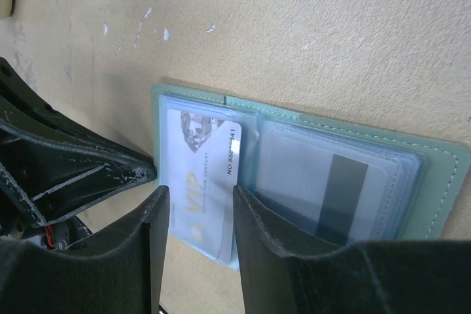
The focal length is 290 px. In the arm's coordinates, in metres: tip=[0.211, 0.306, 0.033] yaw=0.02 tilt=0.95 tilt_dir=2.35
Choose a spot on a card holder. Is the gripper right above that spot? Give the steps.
Card holder: pixel (360, 182)
Spot straight below the gripper: (215, 185)
Offset right in the image: about 0.069 m
Offset up in the image: about 0.016 m
Image right, in the arm's axes = (cos(yaw), sin(yaw)) = (cos(0.02), sin(0.02)) = (1.000, 0.020)
Image up, in the arm's axes = (-sin(yaw), cos(yaw)) = (-0.020, 1.000)
Move = offset right * image right + offset up * image up = 0.069 * (1.000, 0.020) + 0.016 * (-0.020, 1.000) = (0.069, 0.017) m
Goal = tip + move = (0.211, 0.306) + (0.069, 0.017) = (0.280, 0.323) m
Distance to move = sqrt(0.069^2 + 0.017^2) = 0.071 m
Lined up (within 0.02 m)? 0.071 >= 0.02, so no
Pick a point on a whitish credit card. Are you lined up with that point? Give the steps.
Whitish credit card: pixel (203, 137)
Spot straight below the gripper: (215, 185)
Offset right in the image: about -0.007 m
Offset up in the image: about 0.026 m
Image right, in the arm's axes = (cos(yaw), sin(yaw)) = (cos(0.02), sin(0.02)) = (1.000, 0.020)
Image up, in the arm's axes = (-sin(yaw), cos(yaw)) = (-0.020, 1.000)
Move = offset right * image right + offset up * image up = -0.007 * (1.000, 0.020) + 0.026 * (-0.020, 1.000) = (-0.008, 0.026) m
Goal = tip + move = (0.211, 0.306) + (-0.008, 0.026) = (0.203, 0.332) m
Distance to move = sqrt((-0.008)^2 + 0.026^2) = 0.027 m
Lined up (within 0.02 m)? 0.027 >= 0.02, so no
